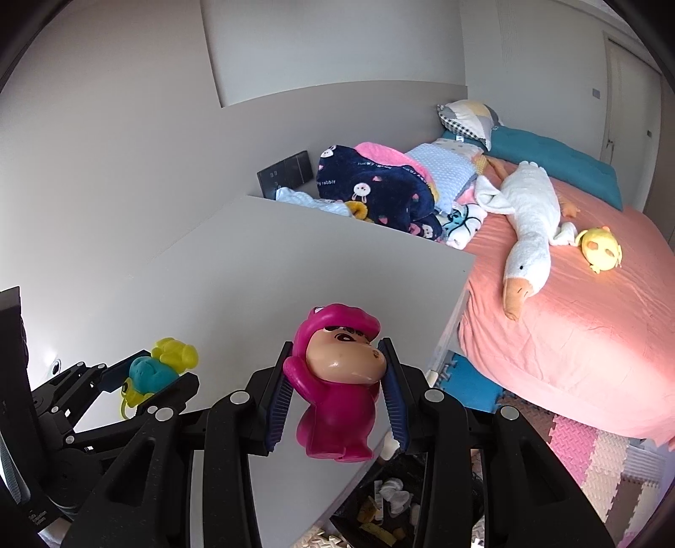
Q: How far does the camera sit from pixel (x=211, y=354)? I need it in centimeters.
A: 25.1 cm
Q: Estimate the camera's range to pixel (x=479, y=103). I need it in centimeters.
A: 131.9 cm
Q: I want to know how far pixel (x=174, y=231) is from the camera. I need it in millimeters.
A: 439 mm
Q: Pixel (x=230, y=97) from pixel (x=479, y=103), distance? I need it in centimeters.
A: 179.8 cm
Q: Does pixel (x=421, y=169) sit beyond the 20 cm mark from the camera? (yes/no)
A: yes
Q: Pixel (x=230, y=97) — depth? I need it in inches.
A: 15.9 in
